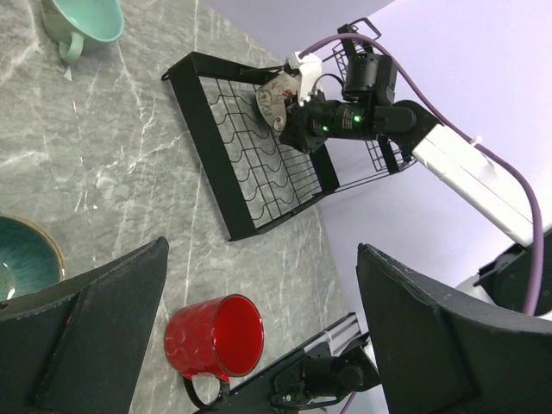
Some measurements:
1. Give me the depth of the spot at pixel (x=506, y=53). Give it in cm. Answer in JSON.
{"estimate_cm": 69.3}
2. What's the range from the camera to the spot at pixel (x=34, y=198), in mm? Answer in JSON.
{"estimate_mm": 326}
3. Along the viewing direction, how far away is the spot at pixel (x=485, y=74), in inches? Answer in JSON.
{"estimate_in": 28.1}
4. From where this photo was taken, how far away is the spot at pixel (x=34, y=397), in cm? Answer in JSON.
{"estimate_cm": 7.1}
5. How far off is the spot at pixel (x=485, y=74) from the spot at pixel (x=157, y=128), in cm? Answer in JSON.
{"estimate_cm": 68.1}
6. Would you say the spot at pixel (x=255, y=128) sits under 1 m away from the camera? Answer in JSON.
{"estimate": true}
